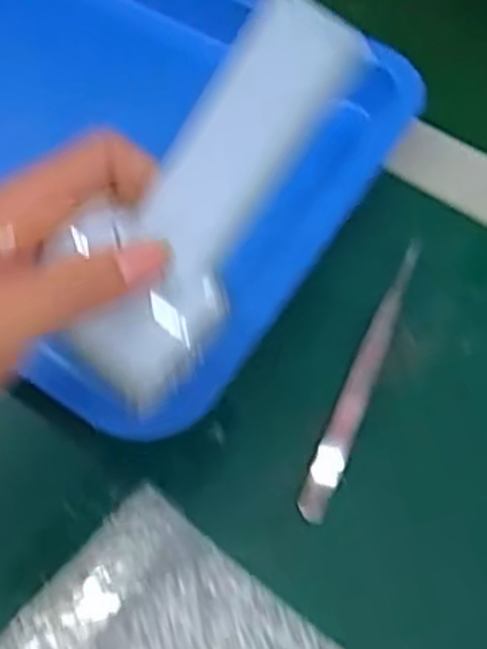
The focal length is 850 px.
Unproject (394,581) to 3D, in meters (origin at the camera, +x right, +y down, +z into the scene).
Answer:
(0.064, 0.108, 0.388)

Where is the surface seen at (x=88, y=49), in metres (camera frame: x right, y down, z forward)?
(-0.100, -0.177, 0.524)

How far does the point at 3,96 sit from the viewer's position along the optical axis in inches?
20.49

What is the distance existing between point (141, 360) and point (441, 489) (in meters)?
0.170

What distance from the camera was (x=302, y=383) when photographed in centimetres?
39.0

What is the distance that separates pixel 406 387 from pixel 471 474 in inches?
1.81

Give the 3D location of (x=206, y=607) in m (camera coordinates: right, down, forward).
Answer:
(-0.015, 0.109, 0.350)

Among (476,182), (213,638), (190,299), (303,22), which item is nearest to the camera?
(303,22)

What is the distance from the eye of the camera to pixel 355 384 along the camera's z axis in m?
0.397

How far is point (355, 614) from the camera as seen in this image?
38.5 centimetres

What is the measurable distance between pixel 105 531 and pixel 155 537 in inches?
0.83

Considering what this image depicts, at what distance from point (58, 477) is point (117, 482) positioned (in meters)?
0.028

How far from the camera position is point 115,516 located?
1.211 feet

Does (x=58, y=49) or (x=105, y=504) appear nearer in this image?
(x=105, y=504)

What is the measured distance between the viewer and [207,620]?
1.144 feet

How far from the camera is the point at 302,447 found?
15.28 inches

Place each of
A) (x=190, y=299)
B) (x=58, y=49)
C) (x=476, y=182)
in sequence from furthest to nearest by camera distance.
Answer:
(x=58, y=49) → (x=476, y=182) → (x=190, y=299)

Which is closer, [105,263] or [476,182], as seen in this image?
[105,263]

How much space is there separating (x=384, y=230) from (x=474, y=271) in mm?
49

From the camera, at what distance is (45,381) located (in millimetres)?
361

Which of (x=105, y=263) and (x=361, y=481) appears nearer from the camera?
(x=105, y=263)

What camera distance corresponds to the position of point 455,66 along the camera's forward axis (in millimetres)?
659

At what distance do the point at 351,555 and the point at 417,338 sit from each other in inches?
3.98
